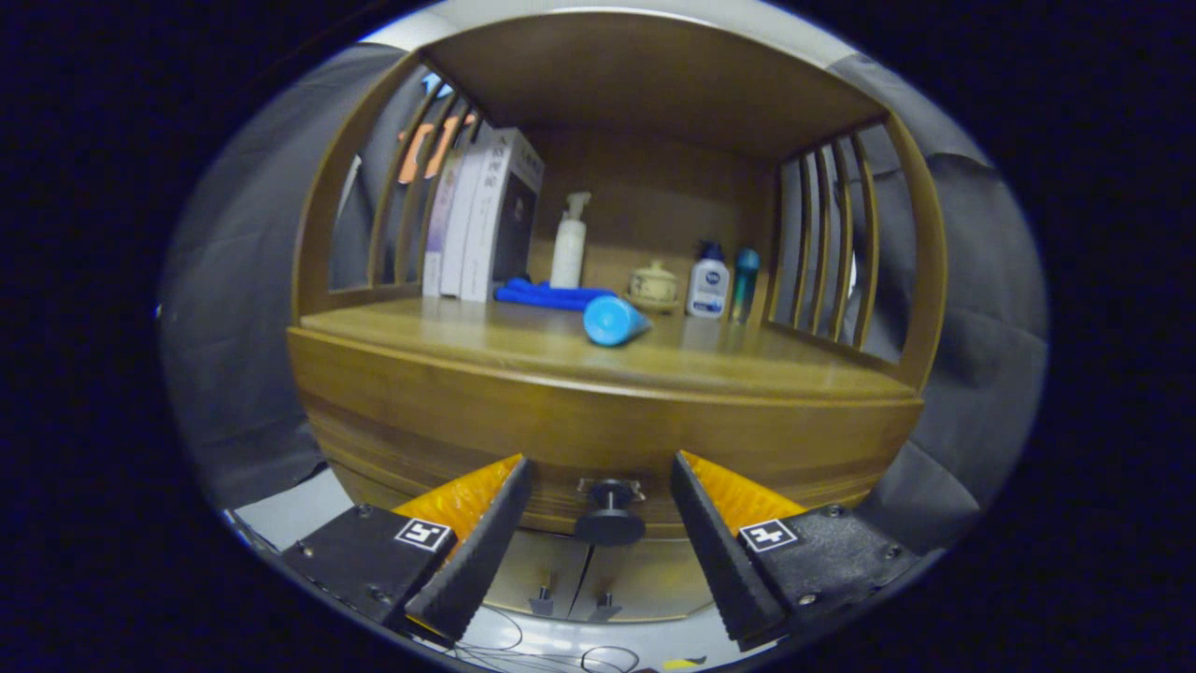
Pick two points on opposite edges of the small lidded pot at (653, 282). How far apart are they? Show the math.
Physical span ≈ 7.1 cm
Edge pixels: (628, 287), (677, 287)
Span in pixels = 677 − 628 = 49 px
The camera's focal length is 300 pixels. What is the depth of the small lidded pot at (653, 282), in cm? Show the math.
Distance from the camera = focal length × physical span / span in pixels = 300 × 7.1 / 49 = 43.5 cm
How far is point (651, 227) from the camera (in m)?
0.453
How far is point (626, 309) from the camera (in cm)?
19.5
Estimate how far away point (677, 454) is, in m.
0.140
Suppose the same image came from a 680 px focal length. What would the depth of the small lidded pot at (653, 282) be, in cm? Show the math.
Distance from the camera = focal length × physical span / span in pixels = 680 × 7.1 / 49 = 98.5 cm
